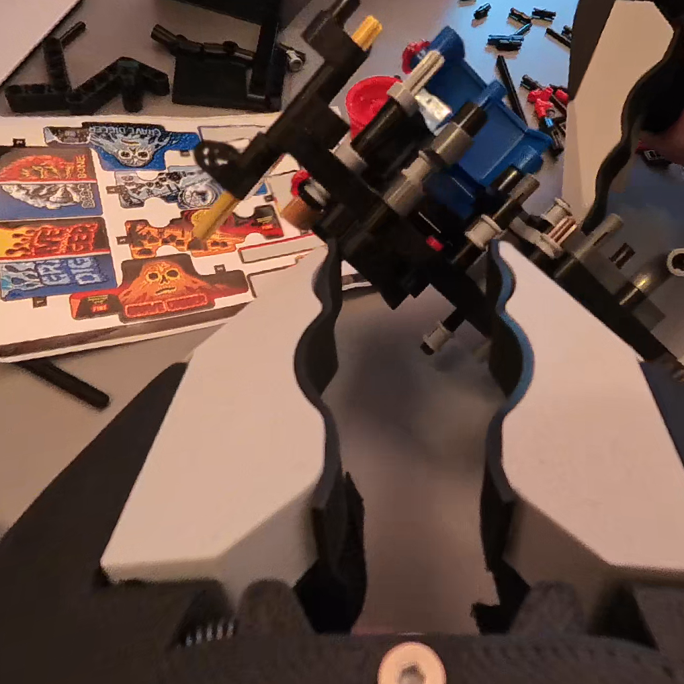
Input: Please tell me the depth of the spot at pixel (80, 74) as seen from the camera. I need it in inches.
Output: About 9.9 inches.
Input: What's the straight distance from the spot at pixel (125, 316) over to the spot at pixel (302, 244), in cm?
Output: Somewhere around 6.7 centimetres.
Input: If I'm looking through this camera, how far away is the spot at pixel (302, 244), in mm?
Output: About 215 millimetres.
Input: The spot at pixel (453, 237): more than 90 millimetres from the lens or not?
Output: yes
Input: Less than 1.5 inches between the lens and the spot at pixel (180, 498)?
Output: no
